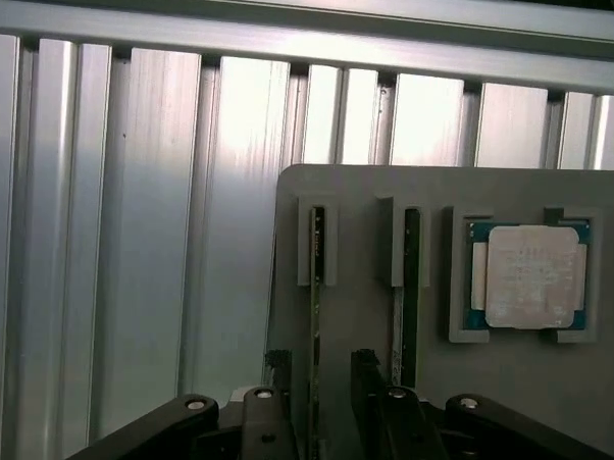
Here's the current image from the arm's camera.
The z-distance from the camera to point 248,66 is eighteen centimetres.
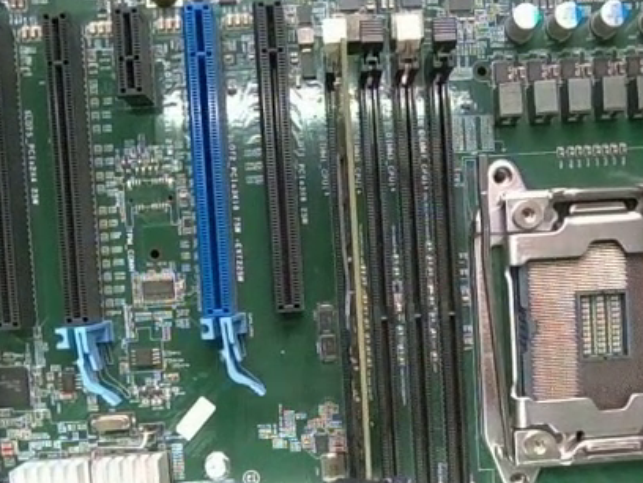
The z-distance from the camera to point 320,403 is nineteen centimetres.
